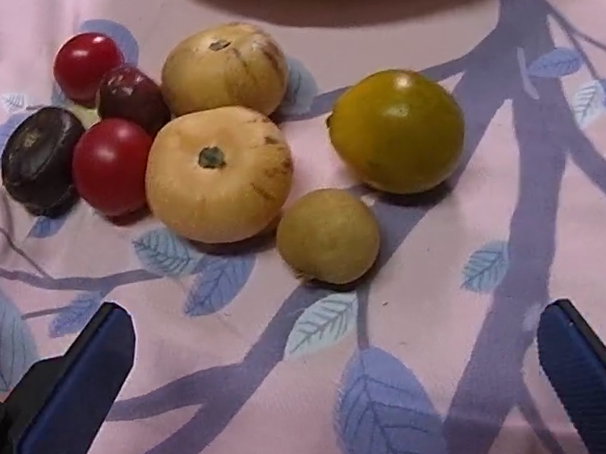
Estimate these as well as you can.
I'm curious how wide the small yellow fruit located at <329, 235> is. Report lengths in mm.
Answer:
The span of the small yellow fruit located at <329, 235> from edge to edge is 28 mm.
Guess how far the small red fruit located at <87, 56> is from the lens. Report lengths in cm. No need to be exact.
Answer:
The small red fruit located at <87, 56> lies at roughly 19 cm from the camera.
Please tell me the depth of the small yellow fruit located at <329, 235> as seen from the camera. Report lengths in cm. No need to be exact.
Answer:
Looking through the camera, the small yellow fruit located at <329, 235> is about 13 cm away.
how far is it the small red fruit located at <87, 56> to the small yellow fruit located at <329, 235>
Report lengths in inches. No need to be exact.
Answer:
The 3D distance between the small red fruit located at <87, 56> and the small yellow fruit located at <329, 235> comes to 5 in.
